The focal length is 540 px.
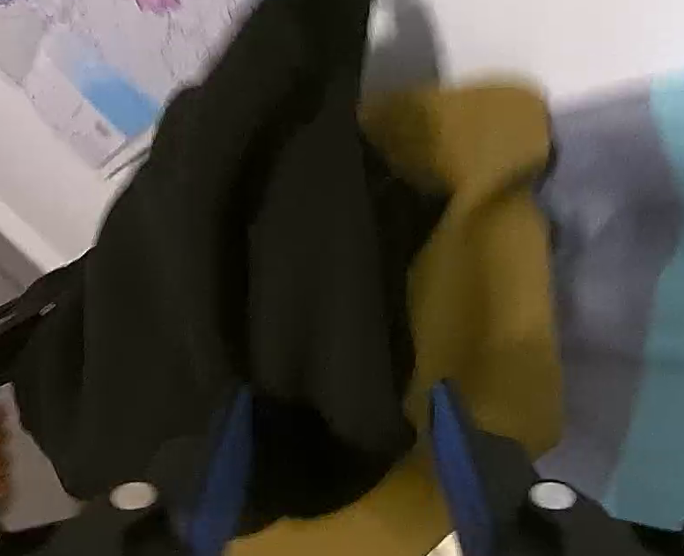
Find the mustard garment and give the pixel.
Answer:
[492,287]

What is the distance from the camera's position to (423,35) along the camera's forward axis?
0.258 m

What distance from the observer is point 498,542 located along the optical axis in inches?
2.60

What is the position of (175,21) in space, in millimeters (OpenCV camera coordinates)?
(-116, -178, 337)

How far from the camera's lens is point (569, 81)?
0.765ft

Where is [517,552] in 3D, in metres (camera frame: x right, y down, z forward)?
(0.024, 0.037, 0.064)

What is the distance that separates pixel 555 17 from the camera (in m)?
0.211

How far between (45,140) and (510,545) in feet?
2.505

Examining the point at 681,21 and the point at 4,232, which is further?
the point at 4,232

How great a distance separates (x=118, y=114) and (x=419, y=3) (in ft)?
1.193

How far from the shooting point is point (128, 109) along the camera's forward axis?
0.473 meters

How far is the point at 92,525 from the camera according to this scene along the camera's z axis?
2.54 inches

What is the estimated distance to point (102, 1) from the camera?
1.160 feet

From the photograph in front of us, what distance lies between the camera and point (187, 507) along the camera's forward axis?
0.238 feet

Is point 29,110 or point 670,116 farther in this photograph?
point 29,110

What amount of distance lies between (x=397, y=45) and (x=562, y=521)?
0.259 metres

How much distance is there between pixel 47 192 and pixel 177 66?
597 mm
